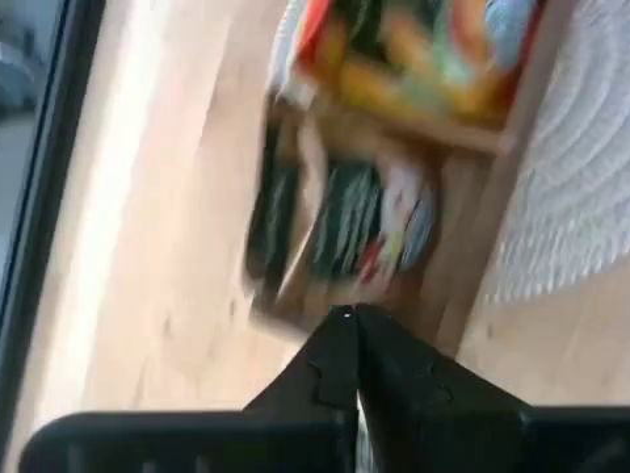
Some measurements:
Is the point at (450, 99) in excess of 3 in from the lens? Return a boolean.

true

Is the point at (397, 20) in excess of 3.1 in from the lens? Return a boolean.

true

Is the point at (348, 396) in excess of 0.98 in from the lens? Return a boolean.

true

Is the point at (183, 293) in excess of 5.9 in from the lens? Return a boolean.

true

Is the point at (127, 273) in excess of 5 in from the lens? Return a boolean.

true

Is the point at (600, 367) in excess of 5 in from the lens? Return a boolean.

true

